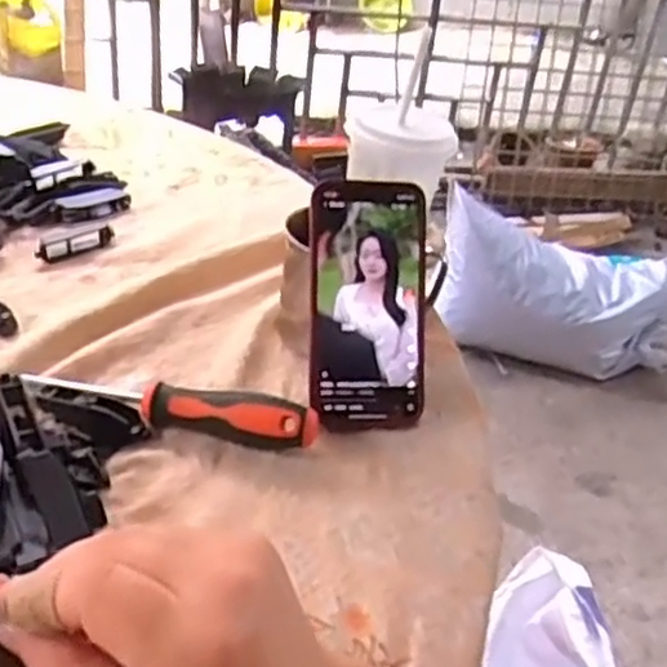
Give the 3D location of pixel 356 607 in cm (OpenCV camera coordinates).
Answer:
(1.2, 13.9, 42.3)

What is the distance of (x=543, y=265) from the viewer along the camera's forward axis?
156.5 centimetres

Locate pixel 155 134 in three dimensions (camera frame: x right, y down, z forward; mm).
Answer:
(-189, -211, 856)

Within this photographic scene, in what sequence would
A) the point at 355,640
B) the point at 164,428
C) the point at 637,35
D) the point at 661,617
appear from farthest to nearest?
the point at 637,35, the point at 661,617, the point at 164,428, the point at 355,640

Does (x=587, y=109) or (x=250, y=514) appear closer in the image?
(x=250, y=514)

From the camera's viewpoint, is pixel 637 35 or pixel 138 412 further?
pixel 637 35

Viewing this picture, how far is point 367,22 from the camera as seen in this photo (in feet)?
8.96

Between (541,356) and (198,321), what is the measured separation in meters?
1.14

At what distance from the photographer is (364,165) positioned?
62.0 centimetres

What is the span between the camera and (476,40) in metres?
1.83

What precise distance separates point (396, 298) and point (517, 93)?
1.51 metres

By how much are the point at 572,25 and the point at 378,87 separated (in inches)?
20.13

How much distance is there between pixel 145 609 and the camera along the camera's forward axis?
23.6cm

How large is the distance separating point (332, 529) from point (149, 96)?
5.834ft

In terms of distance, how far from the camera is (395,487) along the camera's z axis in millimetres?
495

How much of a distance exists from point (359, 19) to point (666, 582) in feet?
6.88

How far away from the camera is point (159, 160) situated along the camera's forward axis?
31.90 inches

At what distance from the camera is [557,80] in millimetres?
1847

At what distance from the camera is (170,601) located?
23.8 centimetres

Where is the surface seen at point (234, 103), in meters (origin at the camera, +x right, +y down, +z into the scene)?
(-0.238, -0.548, 1.921)

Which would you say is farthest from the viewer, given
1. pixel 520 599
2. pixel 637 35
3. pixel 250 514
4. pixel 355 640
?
pixel 637 35

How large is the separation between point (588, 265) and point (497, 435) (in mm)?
389

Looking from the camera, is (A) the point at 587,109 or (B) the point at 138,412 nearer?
(B) the point at 138,412
